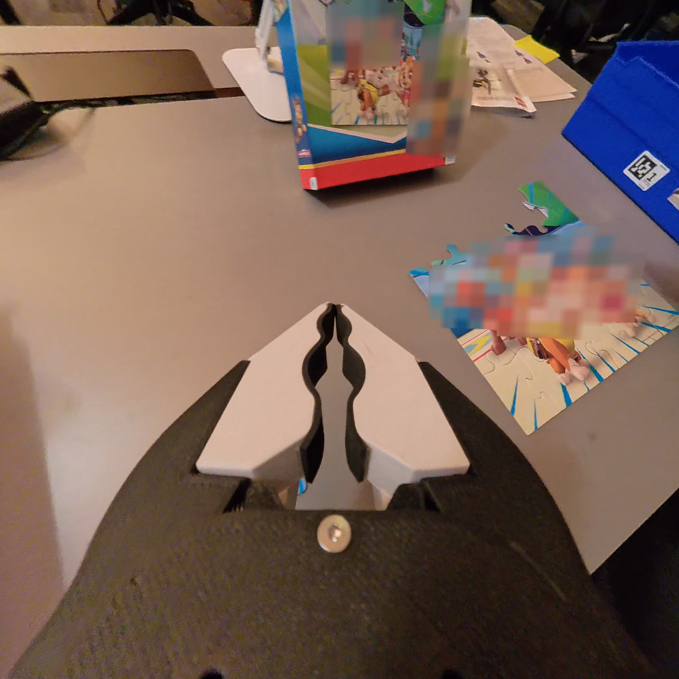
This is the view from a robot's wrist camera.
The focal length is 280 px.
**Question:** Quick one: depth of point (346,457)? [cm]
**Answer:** 20.4 centimeters

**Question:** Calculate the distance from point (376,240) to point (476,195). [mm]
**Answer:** 162 millimeters

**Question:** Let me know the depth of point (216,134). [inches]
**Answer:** 12.8 inches

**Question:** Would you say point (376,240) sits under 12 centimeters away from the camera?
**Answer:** no

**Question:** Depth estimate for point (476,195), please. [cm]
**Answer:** 35.3 centimeters

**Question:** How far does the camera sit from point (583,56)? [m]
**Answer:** 1.770 meters

